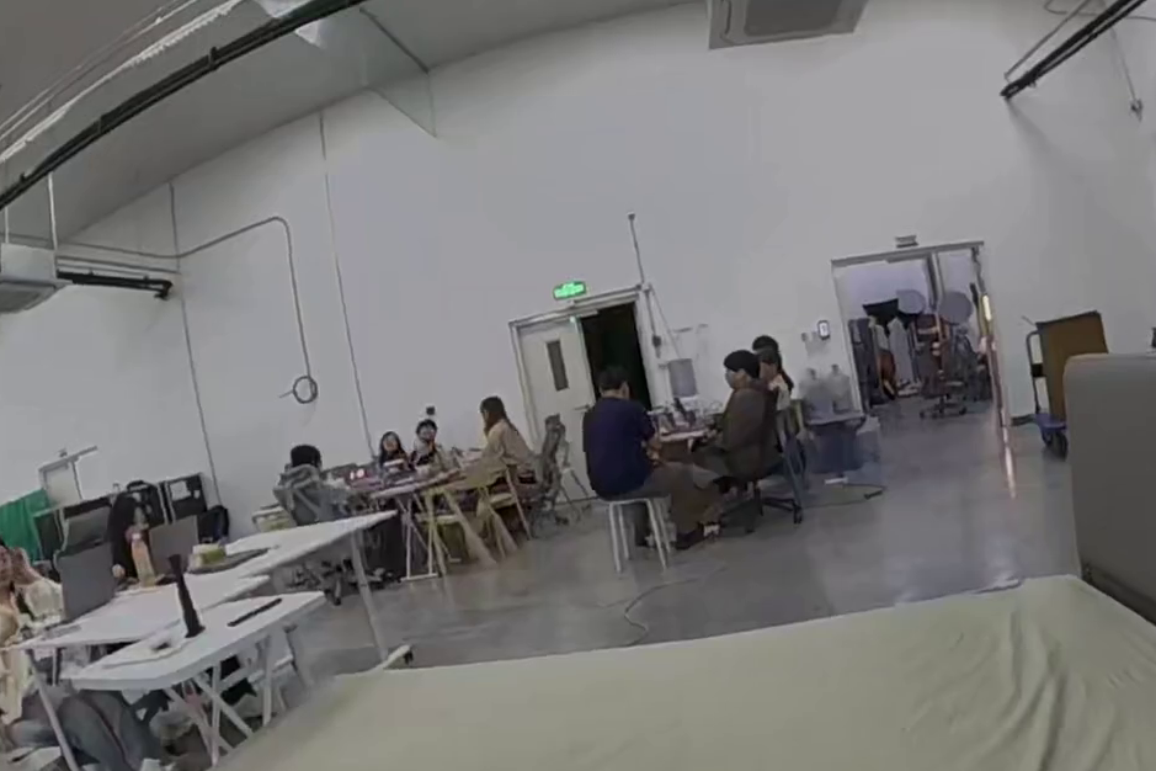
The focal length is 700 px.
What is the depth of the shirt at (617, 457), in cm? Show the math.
Real span ≈ 61.0 cm
Opposite edges: (617, 397), (617, 496)
Span in the image = 496 − 397 = 99 px
Distance from the camera = focal length × real span ÷ span in the image = 700 × 61.0 ÷ 99 = 431.3 cm
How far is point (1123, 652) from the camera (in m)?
1.07
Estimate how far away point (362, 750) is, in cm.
129.4
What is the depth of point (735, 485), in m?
5.01
